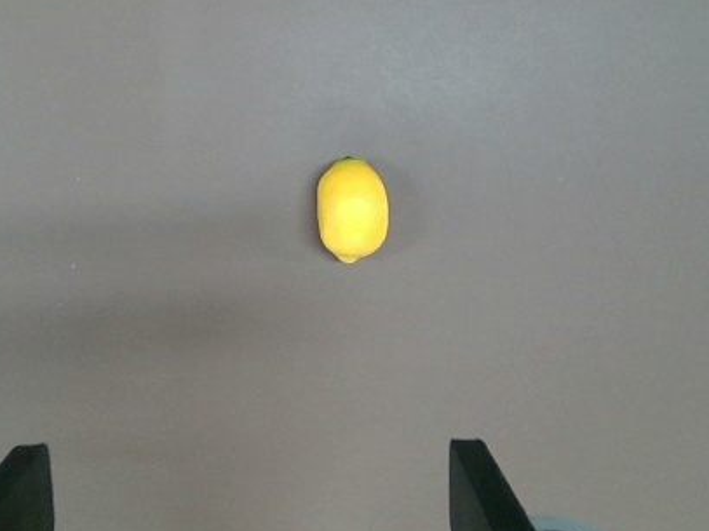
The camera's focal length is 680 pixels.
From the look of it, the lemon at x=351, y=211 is 0.553 m from the camera.
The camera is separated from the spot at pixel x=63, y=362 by 0.631 m.
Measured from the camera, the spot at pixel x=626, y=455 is 0.691 m away.
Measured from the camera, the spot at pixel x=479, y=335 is 0.654 m away.
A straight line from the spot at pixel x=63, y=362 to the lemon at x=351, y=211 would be 0.317 m long.
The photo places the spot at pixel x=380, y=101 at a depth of 0.600 m.
